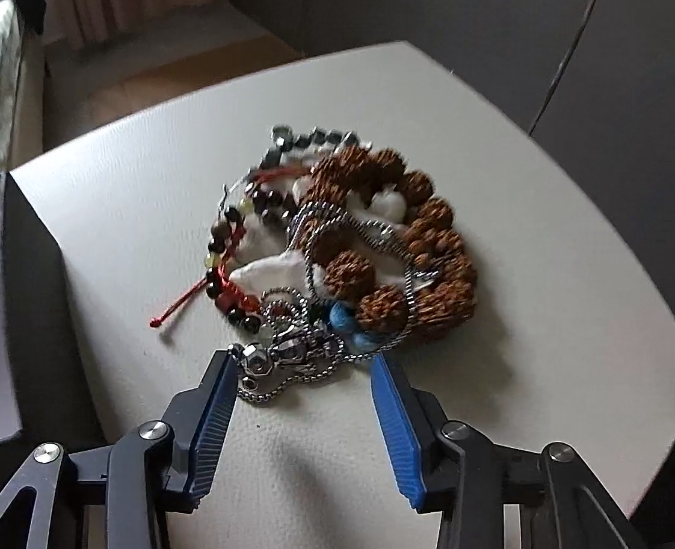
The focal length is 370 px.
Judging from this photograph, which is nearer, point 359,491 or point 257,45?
point 359,491

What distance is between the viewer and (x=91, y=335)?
0.440 feet

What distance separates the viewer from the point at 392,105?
0.23m

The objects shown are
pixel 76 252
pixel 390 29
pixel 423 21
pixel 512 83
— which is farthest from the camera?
pixel 390 29

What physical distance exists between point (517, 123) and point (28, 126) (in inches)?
38.05

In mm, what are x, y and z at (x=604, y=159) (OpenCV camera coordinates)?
(421, -172, 447)

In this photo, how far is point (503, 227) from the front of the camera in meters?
0.19

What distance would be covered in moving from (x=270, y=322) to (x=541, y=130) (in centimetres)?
59.8

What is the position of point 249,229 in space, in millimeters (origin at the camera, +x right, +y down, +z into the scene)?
(-41, -21, 168)

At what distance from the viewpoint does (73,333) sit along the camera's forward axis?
13.1 centimetres

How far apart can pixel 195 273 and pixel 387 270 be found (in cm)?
8.3

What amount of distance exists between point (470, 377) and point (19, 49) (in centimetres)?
106.5

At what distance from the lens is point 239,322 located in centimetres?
14.5

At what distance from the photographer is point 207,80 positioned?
93.0cm

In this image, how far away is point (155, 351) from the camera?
0.14 meters

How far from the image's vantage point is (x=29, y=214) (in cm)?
11.9

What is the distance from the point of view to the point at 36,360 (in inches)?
3.39

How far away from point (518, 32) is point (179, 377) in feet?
2.15

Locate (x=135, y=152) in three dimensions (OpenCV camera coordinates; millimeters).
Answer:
(-119, -72, 188)

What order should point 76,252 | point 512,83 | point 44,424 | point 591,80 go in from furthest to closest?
point 512,83 > point 591,80 > point 76,252 > point 44,424

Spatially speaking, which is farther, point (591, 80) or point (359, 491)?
point (591, 80)

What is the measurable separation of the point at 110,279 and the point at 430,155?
187 millimetres

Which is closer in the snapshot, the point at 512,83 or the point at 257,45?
the point at 512,83
